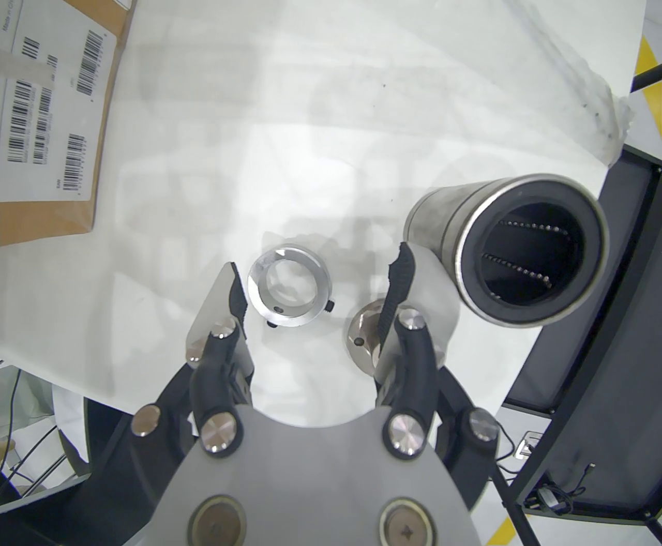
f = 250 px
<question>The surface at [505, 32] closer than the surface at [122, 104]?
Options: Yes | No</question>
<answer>Yes</answer>
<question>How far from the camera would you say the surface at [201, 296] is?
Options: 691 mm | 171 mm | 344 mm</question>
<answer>171 mm</answer>
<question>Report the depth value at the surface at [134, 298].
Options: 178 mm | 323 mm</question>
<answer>178 mm</answer>
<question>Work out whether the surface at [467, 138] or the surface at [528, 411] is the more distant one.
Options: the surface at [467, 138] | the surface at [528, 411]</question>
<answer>the surface at [528, 411]</answer>
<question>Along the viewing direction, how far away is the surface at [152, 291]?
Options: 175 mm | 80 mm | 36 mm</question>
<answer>175 mm</answer>
